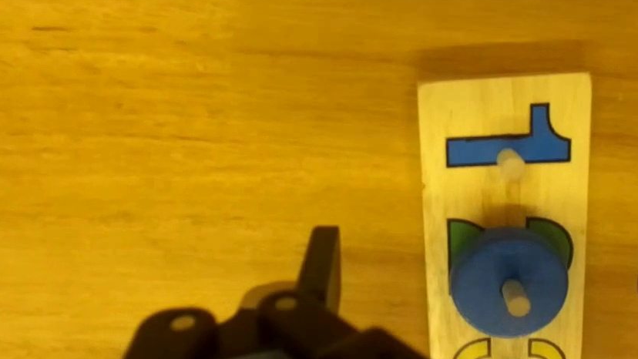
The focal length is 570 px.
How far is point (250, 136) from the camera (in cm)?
19.2
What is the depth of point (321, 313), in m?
0.112
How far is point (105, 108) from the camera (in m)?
0.190
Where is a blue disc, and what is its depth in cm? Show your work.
Pixel: (506, 255)
Opposite edges: (469, 323), (549, 243)
Apparent size = sqrt((549 - 469)^2 + (323 - 243)^2) = 113 px
Physical size: about 3.8 cm
Distance = focal length * physical size / apparent size = 570 * 3.8 / 113 = 19.2 cm
